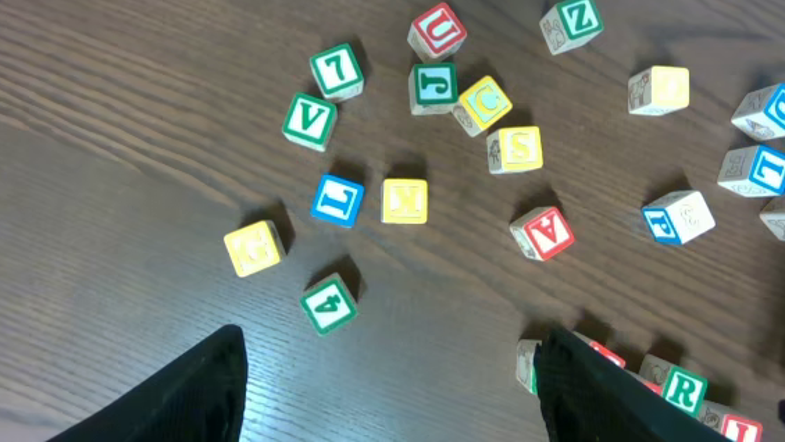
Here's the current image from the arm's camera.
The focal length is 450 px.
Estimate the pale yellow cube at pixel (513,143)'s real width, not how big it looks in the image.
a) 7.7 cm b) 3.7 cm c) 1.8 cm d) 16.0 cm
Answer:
b
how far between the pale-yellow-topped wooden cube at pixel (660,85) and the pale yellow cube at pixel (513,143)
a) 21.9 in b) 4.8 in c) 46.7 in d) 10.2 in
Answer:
b
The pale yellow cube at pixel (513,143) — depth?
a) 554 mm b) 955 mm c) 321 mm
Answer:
c
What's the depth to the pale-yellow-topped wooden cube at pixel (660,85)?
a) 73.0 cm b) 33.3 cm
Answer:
b
